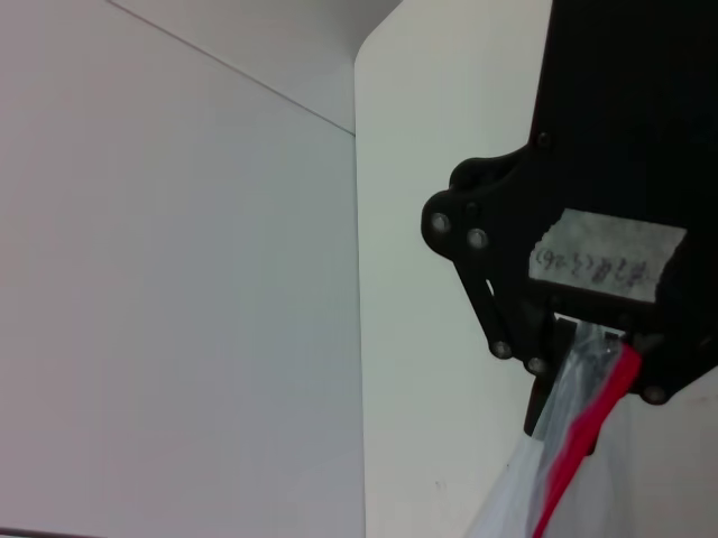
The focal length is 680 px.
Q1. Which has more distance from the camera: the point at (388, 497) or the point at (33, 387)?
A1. the point at (388, 497)

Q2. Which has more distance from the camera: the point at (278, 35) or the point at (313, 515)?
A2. the point at (278, 35)

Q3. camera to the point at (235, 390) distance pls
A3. approx. 22.2 cm

